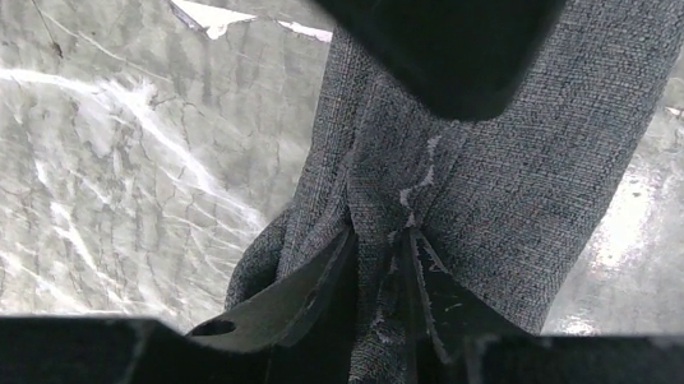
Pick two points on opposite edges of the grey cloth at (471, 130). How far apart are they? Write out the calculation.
True size ≈ 8.7 cm
Opposite edges: (328, 60), (609, 198)
Size in pixels = √((609 - 328)² + (198 - 60)²) = 313 px
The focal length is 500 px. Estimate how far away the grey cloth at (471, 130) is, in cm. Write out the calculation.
Distance from the camera = focal length × true size / size in pixels = 500 × 8.7 / 313 = 13.9 cm
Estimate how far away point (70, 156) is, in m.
0.17
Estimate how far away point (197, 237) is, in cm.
17.2
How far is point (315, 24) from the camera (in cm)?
15.3
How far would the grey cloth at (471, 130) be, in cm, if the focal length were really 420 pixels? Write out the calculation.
Distance from the camera = focal length × true size / size in pixels = 420 × 8.7 / 313 = 11.7 cm
